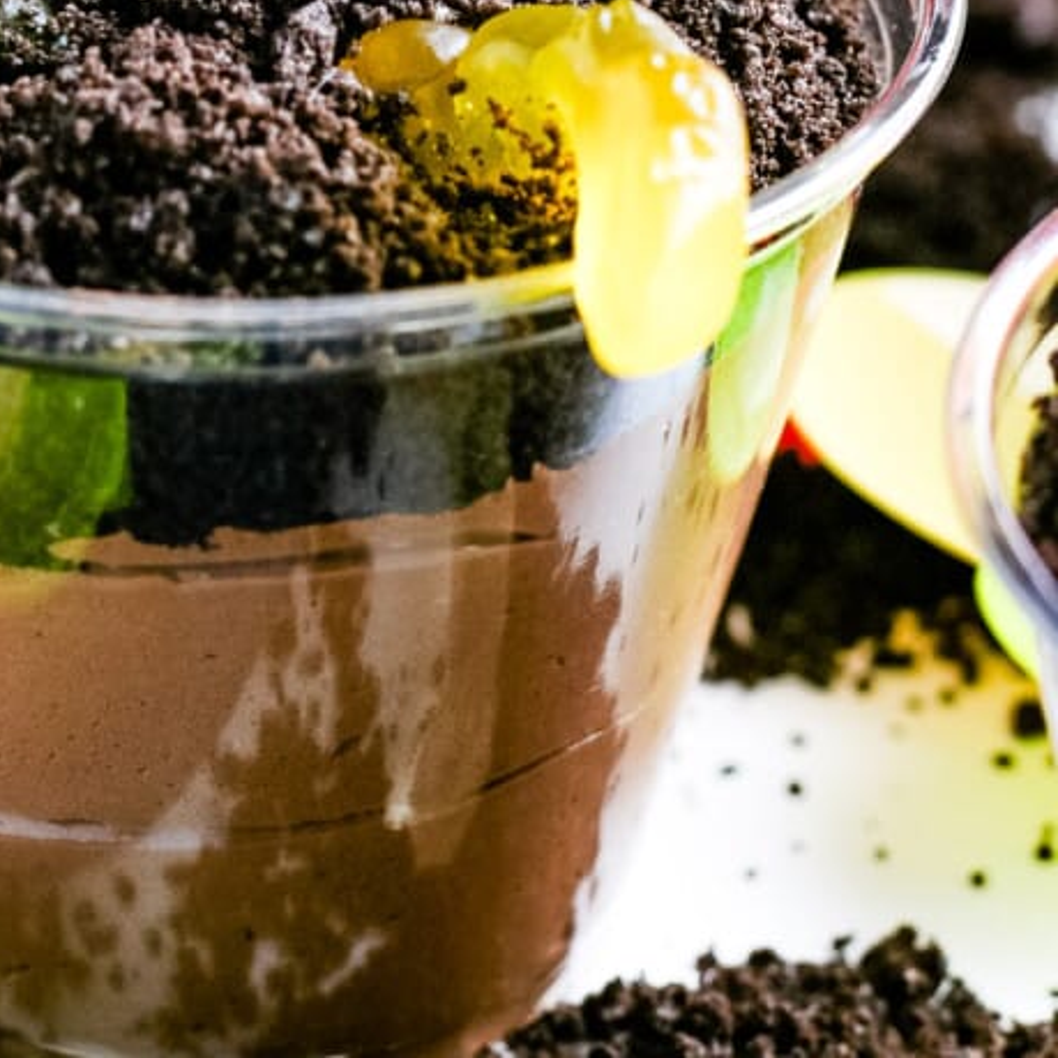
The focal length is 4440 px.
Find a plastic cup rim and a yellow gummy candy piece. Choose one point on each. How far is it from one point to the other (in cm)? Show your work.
Plastic cup rim: at (206, 319), depth ~ 25.3 cm
Yellow gummy candy piece: at (616, 150), depth ~ 24.9 cm
Difference across the image ~ 2.5 cm
Depth difference = 25.3 - 24.9 = 0.4 cm
Straight-line distance = sqrt(difference across the image**2 + depth difference**2) = sqrt(2.5**2 + 0.4**2) = 2.5 cm
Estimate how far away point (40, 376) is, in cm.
25.8
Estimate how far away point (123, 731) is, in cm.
27.2
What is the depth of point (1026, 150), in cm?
38.2
